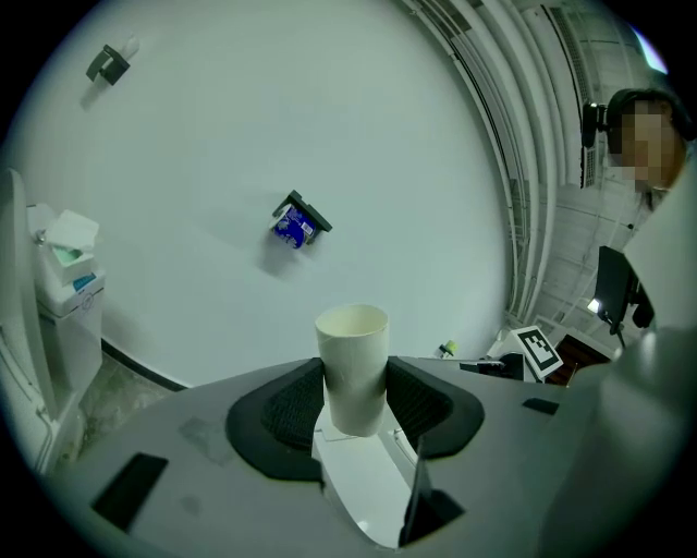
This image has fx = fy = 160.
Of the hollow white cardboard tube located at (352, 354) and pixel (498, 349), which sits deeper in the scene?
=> Pixel (498, 349) sits farther back.
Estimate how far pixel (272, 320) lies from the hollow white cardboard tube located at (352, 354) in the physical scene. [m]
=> Close to 0.660 m.
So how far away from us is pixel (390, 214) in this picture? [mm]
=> Somewhere near 707 mm.
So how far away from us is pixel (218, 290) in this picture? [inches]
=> I'd estimate 19.8 in.
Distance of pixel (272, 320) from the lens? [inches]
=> It's roughly 25.1 in from the lens.
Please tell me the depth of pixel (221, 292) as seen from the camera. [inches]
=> Estimated at 20.1 in.
